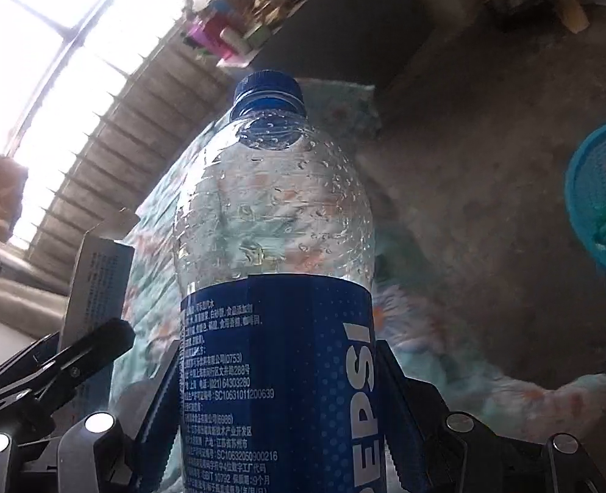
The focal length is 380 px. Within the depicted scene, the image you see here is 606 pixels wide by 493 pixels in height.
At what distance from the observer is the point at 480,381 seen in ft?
0.631

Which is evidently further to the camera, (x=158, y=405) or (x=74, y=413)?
(x=74, y=413)

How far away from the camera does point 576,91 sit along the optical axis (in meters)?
0.663

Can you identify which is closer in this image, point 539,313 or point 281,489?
point 281,489

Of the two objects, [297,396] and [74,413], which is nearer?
[297,396]

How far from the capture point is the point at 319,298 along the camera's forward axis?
3.39 inches

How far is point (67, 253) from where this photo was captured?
2368 mm

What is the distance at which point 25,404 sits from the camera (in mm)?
109

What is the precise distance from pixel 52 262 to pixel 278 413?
2931 millimetres

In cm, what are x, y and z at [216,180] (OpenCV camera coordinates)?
(-2.4, -1.9, 10.3)

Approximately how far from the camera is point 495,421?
17.1 centimetres

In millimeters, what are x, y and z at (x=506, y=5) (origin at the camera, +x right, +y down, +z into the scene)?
(605, -708, 808)

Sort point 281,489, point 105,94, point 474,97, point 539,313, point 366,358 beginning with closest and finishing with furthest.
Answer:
point 281,489, point 366,358, point 539,313, point 474,97, point 105,94

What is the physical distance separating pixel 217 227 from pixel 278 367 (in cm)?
4.0

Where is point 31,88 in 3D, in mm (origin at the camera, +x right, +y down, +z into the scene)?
(-1734, -1044, 1792)

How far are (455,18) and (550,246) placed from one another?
92.0 centimetres

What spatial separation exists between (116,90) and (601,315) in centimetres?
250.2

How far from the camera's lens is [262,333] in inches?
3.20

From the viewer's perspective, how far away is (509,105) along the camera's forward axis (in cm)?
79.2

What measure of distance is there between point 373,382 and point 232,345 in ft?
0.123

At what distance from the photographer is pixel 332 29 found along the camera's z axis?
3.254 ft

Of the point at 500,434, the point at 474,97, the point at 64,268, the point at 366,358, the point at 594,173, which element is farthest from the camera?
the point at 64,268

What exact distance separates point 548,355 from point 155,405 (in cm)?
64.9
